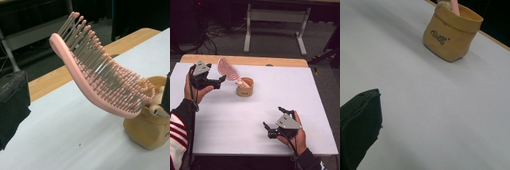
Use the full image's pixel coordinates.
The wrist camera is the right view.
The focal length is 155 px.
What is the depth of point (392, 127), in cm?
14.5
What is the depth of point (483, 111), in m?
0.201
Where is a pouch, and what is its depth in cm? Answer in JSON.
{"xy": [452, 33], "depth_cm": 23.5}
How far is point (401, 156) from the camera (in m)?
0.129
